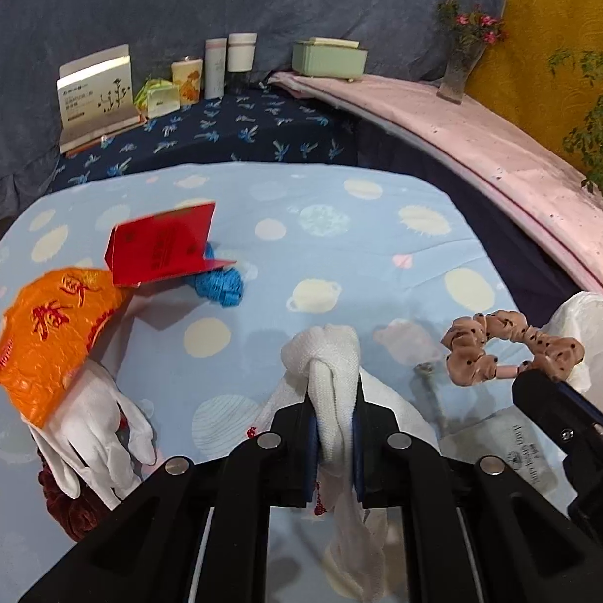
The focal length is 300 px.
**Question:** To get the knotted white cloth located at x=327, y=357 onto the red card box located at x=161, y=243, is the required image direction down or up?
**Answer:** up

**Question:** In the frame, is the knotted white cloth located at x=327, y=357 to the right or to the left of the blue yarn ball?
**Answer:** right

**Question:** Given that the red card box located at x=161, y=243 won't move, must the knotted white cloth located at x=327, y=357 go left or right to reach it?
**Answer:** left

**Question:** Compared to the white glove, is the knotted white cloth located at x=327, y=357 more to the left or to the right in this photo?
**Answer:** right

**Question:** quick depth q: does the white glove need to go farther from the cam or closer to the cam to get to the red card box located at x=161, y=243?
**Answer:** farther

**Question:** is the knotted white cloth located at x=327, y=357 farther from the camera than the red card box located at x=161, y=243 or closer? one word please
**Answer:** closer

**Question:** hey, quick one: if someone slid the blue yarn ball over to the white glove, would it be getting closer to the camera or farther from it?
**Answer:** closer

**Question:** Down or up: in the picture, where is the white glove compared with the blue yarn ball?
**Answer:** down

